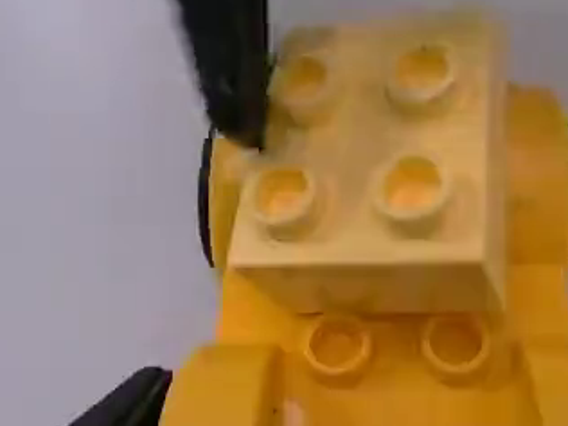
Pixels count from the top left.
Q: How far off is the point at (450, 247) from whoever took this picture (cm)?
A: About 8.4 cm.
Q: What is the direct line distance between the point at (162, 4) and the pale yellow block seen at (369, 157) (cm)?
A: About 11.1 cm.
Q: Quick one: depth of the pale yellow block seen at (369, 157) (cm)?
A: About 9.1 cm.
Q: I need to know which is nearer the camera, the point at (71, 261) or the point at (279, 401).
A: The point at (279, 401).
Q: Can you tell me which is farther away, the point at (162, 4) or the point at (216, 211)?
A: The point at (162, 4).
